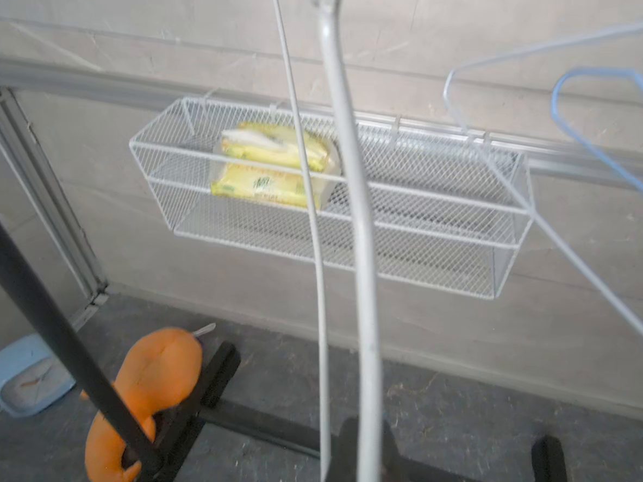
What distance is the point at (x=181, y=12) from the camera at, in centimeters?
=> 45.2 centimeters
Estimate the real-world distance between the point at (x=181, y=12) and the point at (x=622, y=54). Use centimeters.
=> 48.6 centimeters
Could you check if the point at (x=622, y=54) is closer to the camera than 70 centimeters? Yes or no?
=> Yes
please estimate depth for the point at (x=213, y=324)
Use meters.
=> 0.749 meters
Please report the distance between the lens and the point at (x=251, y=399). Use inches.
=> 25.2 inches
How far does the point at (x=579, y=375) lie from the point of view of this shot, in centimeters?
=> 57.6 centimeters
